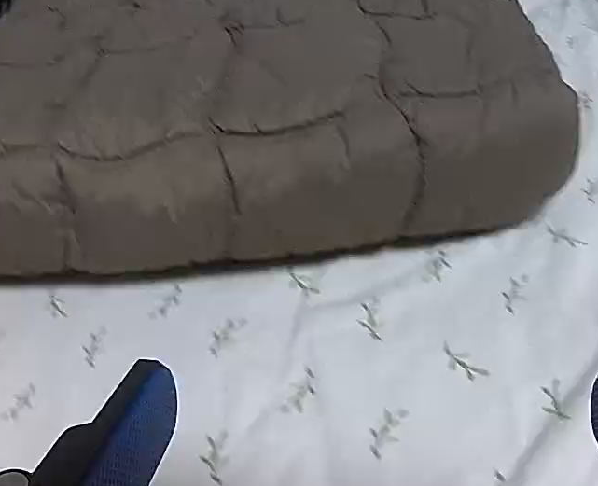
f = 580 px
> Give me the range from the camera to the point at (224, 139).
approximately 0.302 meters
> Is the point at (162, 140) less than 0.6 meters out from the lens? (Y/N)
Y
> How far away does the point at (560, 278) sit from the point where this was shot?
approximately 0.295 meters
> What's the 3D distance the point at (588, 358) to the point at (224, 139)?
approximately 0.218 meters
> How far does the point at (34, 408) lie from the point of view of this shot?
approximately 0.282 meters
